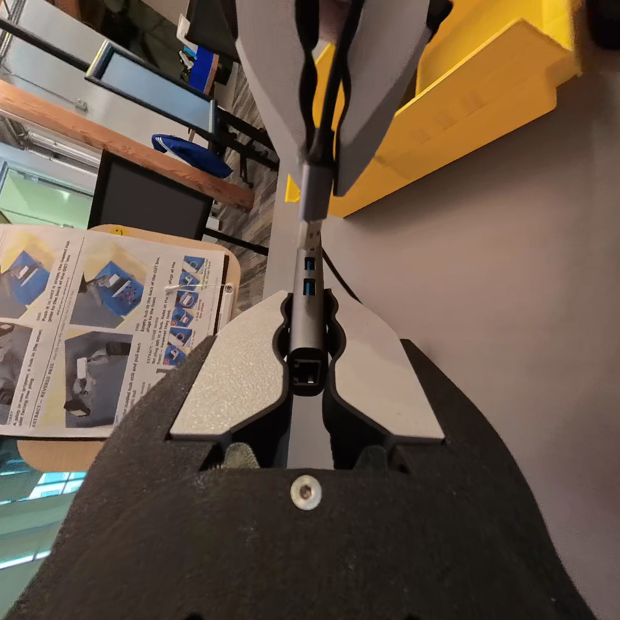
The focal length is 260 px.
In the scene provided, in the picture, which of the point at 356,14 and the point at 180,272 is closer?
the point at 356,14

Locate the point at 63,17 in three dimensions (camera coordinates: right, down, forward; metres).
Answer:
(-3.571, -4.235, 3.767)

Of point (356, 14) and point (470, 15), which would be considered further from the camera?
point (470, 15)

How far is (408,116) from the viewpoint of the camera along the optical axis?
22.7 centimetres

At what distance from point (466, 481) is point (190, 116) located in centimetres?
102.0

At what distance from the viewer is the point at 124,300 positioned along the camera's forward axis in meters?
0.38

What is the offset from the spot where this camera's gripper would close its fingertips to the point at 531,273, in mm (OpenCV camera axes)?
(181, -21, 68)

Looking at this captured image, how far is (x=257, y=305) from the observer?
112mm

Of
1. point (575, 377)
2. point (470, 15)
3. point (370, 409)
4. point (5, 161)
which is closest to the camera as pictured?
point (370, 409)

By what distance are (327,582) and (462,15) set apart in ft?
1.65

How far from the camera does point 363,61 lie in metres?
0.09

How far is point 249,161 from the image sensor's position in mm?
3538

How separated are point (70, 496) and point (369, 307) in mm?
7192

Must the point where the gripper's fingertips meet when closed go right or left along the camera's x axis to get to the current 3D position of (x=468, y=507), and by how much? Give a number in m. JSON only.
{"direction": "right", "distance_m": 0.032}

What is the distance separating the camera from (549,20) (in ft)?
0.61

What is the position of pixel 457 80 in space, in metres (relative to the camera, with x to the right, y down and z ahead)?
(0.110, -0.171, 0.194)

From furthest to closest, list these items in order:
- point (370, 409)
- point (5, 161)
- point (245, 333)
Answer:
1. point (5, 161)
2. point (245, 333)
3. point (370, 409)

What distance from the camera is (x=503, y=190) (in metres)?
0.24

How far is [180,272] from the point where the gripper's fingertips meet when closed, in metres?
0.33

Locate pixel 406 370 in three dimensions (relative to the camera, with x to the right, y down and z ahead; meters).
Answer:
(0.030, 0.019, 0.082)

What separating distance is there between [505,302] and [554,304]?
1.26 inches

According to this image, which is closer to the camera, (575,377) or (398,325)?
(575,377)

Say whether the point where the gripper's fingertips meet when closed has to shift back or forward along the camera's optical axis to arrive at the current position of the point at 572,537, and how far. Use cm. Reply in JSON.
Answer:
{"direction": "forward", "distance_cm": 2.4}

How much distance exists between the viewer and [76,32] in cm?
382.5

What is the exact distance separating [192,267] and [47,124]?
2.95m

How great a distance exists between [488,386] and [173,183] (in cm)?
97.5

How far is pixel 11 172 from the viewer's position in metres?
2.97
